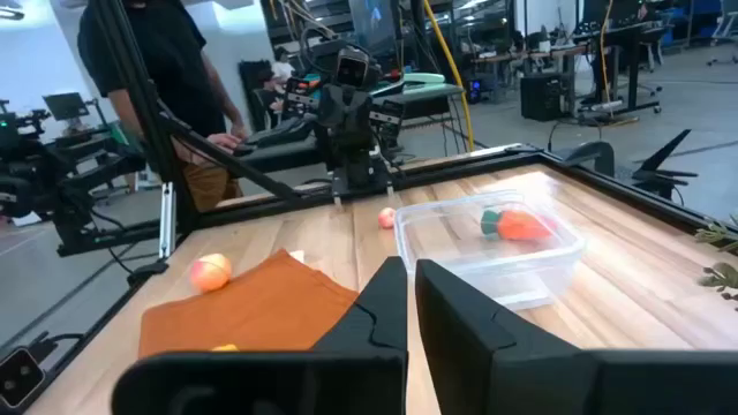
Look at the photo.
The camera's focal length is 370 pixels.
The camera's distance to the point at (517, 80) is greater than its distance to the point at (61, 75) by 3.7 ft.
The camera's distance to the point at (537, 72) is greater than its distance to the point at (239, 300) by 12.1 ft.
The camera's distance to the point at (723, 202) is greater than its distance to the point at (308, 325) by 5.3 ft.
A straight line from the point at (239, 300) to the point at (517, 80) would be 15.7 ft long.
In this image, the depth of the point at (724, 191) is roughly 7.0 ft.
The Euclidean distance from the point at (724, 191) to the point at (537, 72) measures 8.2 ft.
